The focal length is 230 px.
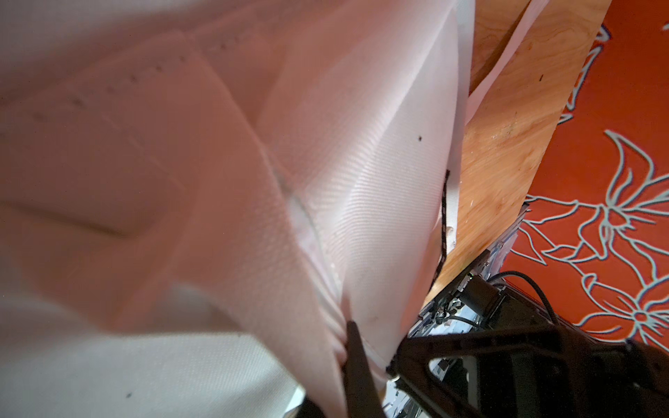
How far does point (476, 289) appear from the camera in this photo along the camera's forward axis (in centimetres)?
47.1

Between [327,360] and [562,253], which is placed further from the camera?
[562,253]

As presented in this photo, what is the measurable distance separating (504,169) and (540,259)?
461 mm

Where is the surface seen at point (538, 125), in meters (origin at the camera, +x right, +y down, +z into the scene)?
(0.337, -0.120, 0.397)

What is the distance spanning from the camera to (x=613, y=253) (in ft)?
1.755

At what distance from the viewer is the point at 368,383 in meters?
0.065

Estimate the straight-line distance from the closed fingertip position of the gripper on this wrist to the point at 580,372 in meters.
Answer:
0.111

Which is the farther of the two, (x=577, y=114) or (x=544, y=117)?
(x=577, y=114)

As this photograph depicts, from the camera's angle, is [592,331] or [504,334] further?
[592,331]

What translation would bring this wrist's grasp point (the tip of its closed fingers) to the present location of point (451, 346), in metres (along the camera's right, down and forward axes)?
(0.059, 0.020, 0.027)

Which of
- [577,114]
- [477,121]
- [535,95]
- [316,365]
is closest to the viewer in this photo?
[316,365]

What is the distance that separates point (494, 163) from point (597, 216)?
0.417 m

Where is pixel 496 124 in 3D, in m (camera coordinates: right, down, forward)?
(0.199, -0.090, 0.297)

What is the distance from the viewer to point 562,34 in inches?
12.01

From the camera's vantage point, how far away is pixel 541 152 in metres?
0.480

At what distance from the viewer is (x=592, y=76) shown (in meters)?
0.469

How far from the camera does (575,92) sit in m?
0.495

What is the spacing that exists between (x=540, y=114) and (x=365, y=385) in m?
0.484

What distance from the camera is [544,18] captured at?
258 mm

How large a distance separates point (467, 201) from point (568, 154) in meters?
0.404

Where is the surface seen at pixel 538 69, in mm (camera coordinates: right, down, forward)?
(261, -161, 307)

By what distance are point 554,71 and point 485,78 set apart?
207 mm

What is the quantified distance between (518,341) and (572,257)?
0.702 metres

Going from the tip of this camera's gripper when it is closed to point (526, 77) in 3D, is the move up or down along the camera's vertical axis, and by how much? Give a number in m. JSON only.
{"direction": "up", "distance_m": 0.195}

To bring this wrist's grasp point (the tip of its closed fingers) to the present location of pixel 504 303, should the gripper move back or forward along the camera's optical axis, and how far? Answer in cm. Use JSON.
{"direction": "forward", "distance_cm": 34.1}

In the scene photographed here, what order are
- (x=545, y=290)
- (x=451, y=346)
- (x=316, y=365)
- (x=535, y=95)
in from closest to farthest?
(x=316, y=365)
(x=451, y=346)
(x=535, y=95)
(x=545, y=290)

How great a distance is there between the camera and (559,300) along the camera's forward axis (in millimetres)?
661
